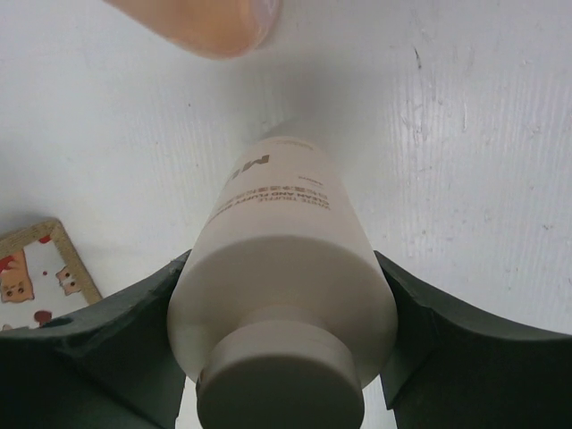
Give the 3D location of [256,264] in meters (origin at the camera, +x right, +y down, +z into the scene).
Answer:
(-0.008, 0.012, 0.092)

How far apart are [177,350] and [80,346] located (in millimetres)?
44

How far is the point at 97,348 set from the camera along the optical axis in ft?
0.21

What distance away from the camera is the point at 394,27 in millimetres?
201

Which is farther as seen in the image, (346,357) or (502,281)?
(502,281)

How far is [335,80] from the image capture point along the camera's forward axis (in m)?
0.22

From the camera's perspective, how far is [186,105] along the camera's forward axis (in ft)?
0.78

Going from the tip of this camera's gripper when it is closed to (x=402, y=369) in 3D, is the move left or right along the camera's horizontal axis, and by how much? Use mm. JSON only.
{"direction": "right", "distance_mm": 35}

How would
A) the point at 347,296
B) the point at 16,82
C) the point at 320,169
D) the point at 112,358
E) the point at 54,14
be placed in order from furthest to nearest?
the point at 16,82, the point at 54,14, the point at 320,169, the point at 347,296, the point at 112,358

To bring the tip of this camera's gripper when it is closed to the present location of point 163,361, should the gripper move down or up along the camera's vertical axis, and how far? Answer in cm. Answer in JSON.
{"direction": "down", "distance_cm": 2.4}

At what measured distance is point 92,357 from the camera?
0.207 feet

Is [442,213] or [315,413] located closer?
[315,413]

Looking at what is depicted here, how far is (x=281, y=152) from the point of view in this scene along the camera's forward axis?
0.578ft

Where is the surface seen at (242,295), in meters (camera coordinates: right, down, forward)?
(-0.012, 0.021, 0.094)

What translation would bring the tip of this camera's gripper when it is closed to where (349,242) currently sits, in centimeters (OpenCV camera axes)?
(2.0, -1.0, -4.8)

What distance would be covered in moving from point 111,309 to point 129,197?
0.683ft

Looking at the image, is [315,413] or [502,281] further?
[502,281]

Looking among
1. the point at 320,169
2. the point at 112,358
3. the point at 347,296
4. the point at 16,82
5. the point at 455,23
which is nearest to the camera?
the point at 112,358

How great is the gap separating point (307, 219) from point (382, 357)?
0.156ft

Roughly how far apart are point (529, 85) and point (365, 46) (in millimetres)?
98

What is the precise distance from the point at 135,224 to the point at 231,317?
21.4cm

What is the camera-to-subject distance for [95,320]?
0.07 meters

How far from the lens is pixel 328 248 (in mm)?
93

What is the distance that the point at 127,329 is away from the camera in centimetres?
7.7

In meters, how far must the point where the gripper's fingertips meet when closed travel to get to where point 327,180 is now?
0.04

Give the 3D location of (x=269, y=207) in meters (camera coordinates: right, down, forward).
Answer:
(-0.006, -0.003, 0.109)

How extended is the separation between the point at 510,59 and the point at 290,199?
0.571 feet
